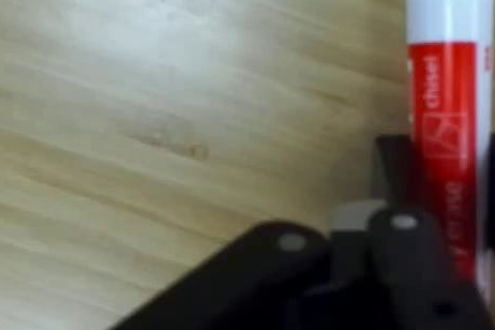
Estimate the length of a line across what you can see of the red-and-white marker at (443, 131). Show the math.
Actual size: about 1.6 cm
Edge pixels: (411, 131), (490, 131)
Size in the image = 490 - 411 = 79 px
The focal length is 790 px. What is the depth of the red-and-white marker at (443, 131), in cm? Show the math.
Depth = focal length * actual size / size in the image = 790 * 1.6 / 79 = 16.0 cm
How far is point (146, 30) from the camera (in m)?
0.177
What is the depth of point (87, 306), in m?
0.178
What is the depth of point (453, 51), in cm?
15.7
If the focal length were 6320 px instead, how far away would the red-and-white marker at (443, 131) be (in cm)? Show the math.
Depth = focal length * actual size / size in the image = 6320 * 1.6 / 79 = 128.0 cm
